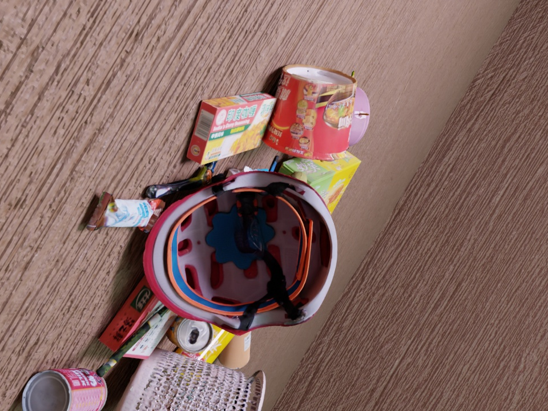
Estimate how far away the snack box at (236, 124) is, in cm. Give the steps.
Edges: (187, 157), (275, 97)
Real size: about 14.1 cm
Apparent size = sqrt((275 - 187)^2 + (157 - 97)^2) = 107 px
Focal length: about 520 px
Depth = focal length * real size / apparent size = 520 * 14.1 / 107 = 68.5 cm
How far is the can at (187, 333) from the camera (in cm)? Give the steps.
Edges: (166, 335), (213, 335)
Real size: about 7.3 cm
Apparent size = 213 - 166 = 47 px
Depth = focal length * real size / apparent size = 520 * 7.3 / 47 = 80.8 cm
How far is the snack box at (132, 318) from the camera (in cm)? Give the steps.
Edges: (146, 278), (99, 341)
Real size: about 11.2 cm
Apparent size = sqrt((146 - 99)^2 + (341 - 278)^2) = 79 px
Depth = focal length * real size / apparent size = 520 * 11.2 / 79 = 73.7 cm
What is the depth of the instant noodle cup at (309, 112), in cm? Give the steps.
Edges: (317, 66), (301, 157)
Real size: about 13.6 cm
Apparent size = sqrt((317 - 301)^2 + (157 - 66)^2) = 92 px
Depth = focal length * real size / apparent size = 520 * 13.6 / 92 = 76.9 cm
